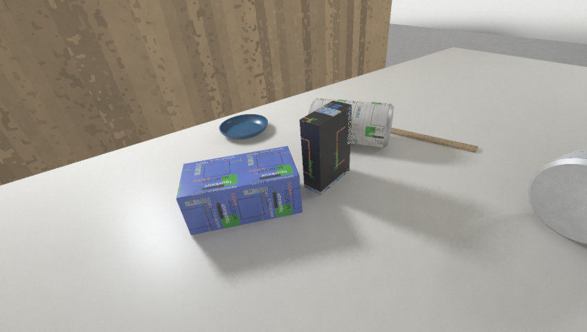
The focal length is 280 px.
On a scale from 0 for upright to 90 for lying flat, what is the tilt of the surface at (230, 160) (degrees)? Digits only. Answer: 90
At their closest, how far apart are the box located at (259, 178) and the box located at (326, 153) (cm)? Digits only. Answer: 1.3
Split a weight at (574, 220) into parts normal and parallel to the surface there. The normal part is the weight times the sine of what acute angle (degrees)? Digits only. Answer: 0
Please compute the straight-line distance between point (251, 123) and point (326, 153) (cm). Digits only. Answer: 25.0
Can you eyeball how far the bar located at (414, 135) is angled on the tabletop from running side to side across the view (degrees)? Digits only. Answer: 36
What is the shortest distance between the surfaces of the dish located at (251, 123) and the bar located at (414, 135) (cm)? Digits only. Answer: 16.4
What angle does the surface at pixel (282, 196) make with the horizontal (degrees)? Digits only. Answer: 90
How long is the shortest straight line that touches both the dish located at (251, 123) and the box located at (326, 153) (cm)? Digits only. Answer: 14.9
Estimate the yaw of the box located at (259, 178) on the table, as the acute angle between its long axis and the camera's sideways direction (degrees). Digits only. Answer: 12
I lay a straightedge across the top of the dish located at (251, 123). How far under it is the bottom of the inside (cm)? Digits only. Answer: 1.2
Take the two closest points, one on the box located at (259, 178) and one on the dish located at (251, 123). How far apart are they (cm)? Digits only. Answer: 12.7
